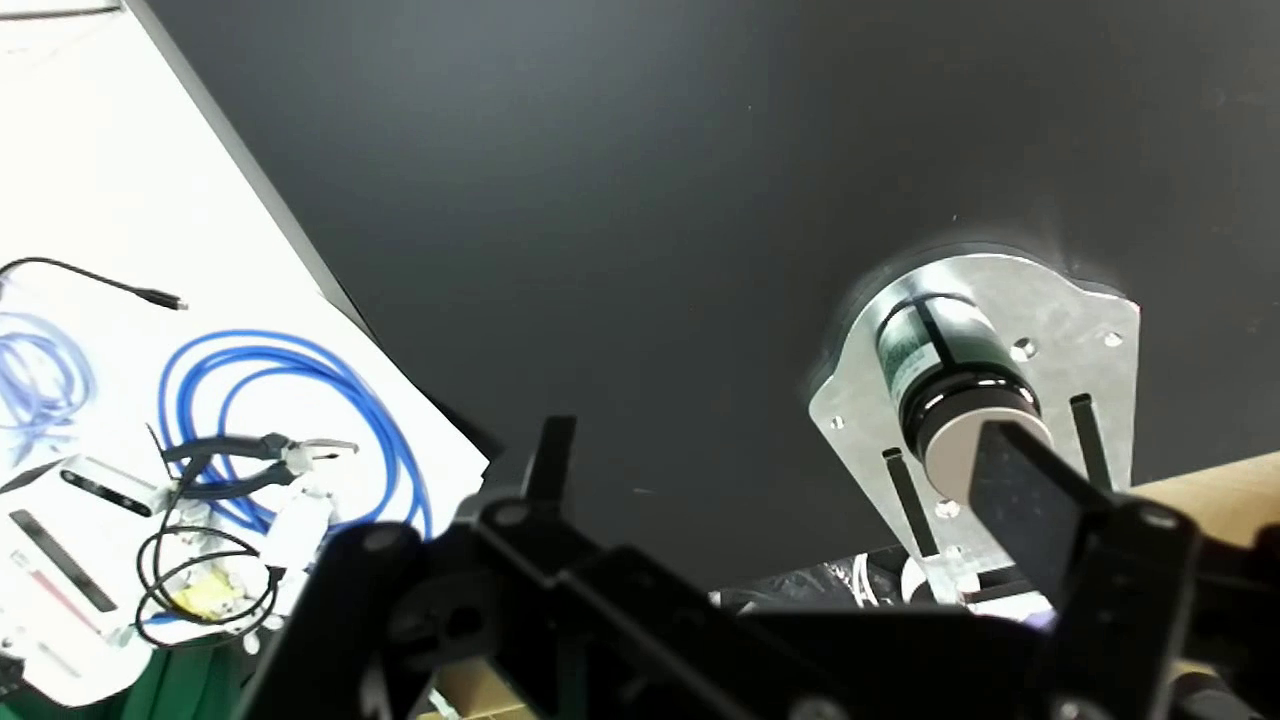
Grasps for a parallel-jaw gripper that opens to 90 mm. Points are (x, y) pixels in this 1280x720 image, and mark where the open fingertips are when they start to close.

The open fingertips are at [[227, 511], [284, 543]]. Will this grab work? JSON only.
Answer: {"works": false, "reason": "finger_hits_object"}

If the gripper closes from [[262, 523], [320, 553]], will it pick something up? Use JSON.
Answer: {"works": true}

